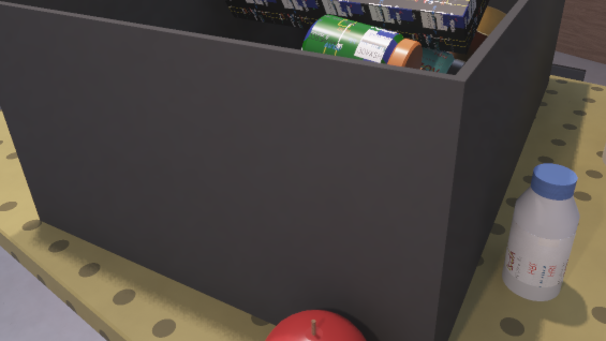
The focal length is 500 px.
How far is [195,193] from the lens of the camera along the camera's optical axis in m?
0.368

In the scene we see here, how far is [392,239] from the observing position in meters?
0.292

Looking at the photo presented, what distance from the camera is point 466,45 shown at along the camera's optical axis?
48.8 cm

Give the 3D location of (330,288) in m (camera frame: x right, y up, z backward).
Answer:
(0.019, -0.078, -0.341)

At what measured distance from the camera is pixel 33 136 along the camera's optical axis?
0.449 metres

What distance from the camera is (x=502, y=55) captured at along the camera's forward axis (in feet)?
0.991

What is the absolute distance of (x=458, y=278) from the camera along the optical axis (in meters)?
0.350

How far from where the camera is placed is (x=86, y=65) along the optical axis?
0.363 metres

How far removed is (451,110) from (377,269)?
119 millimetres

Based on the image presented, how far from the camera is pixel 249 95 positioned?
296mm

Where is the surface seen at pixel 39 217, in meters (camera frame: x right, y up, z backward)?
(-0.261, -0.045, -0.518)

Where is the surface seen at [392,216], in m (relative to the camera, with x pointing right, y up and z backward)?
(0.050, -0.025, -0.284)

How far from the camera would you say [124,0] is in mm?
526
